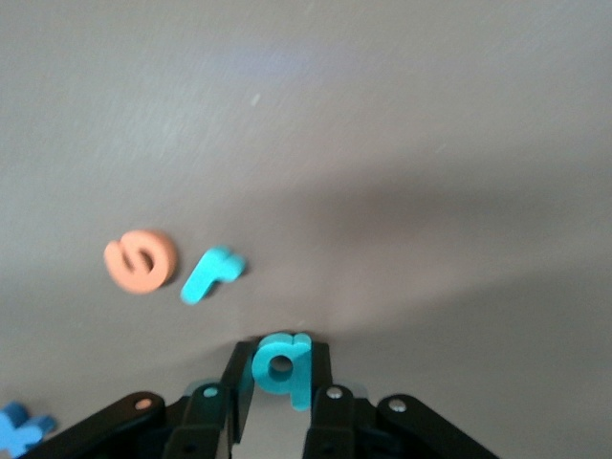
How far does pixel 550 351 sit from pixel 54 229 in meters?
0.219

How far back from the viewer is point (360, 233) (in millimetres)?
151

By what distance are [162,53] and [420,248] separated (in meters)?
0.127

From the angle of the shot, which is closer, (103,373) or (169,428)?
(169,428)

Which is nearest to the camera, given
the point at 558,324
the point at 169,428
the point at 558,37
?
the point at 169,428

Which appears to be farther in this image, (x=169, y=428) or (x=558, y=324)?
(x=558, y=324)

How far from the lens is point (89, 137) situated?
15.0cm

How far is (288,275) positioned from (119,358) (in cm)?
8.9

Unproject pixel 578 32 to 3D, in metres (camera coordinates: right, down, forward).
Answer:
(0.097, -0.071, 0.132)

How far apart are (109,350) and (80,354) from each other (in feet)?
0.047

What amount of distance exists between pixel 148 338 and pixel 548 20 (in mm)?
204

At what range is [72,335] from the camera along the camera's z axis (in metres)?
0.169

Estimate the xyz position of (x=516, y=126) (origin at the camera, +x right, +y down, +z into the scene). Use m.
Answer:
(0.079, -0.039, 0.139)

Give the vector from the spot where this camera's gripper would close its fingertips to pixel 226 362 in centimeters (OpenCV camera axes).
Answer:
(-2.6, 0.0, 0.2)

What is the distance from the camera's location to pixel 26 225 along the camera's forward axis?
0.159 m

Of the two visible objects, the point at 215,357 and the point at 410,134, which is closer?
the point at 410,134

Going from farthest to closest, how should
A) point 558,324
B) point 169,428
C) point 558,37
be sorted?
point 558,324 > point 558,37 > point 169,428

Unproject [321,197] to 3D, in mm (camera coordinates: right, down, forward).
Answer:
(5, -13, 149)

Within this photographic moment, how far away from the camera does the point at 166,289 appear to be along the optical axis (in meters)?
0.161

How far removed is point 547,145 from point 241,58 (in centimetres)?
12.1

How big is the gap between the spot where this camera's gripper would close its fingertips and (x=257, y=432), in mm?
38

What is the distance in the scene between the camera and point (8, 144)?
153mm

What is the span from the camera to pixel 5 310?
168mm

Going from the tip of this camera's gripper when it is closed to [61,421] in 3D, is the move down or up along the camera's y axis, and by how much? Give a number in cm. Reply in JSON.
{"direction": "down", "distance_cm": 3.3}

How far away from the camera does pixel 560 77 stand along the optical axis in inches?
5.30

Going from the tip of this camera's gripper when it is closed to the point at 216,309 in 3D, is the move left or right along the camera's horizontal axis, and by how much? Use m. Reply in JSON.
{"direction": "left", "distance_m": 0.029}

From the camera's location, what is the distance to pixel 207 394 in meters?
0.116
